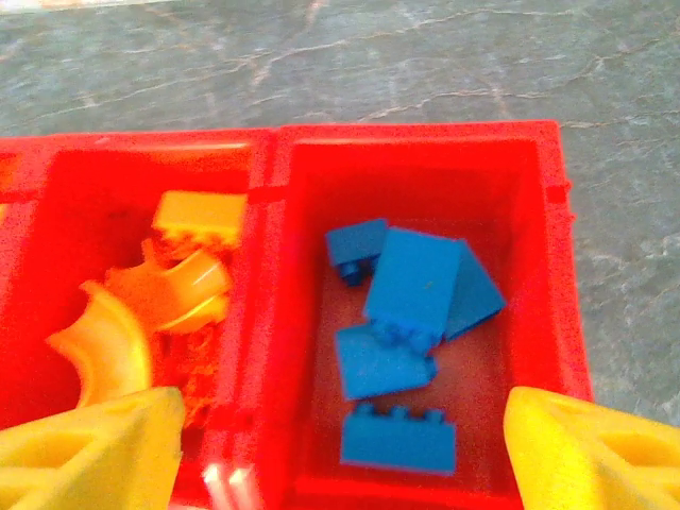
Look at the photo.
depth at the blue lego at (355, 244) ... 211 mm
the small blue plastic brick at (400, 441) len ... 48 mm
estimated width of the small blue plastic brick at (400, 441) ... 25 mm
